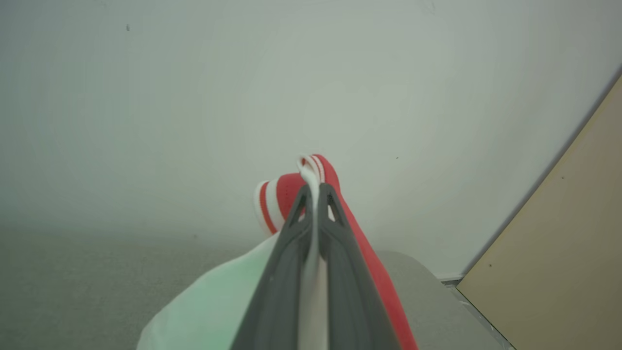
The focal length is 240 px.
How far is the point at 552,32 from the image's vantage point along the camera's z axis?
55.9cm

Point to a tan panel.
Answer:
[559, 252]

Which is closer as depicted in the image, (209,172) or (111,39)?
(111,39)

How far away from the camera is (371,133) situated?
53.8cm

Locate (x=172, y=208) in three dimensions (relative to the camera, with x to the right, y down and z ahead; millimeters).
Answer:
(-264, 43, 443)

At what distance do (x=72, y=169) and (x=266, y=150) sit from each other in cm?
30.8

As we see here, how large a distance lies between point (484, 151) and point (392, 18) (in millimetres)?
513

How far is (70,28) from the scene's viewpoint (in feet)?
0.91

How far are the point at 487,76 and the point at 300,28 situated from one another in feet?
1.57

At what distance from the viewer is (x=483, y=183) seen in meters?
0.79

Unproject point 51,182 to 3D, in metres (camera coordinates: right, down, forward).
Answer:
(-0.402, -0.007, 0.344)

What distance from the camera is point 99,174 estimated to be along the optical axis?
0.37 metres

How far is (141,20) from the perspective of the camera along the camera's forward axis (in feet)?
1.00

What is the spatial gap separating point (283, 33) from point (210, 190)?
308 millimetres

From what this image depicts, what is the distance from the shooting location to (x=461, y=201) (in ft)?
2.59

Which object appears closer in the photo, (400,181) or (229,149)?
(229,149)

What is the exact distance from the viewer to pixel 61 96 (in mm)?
304
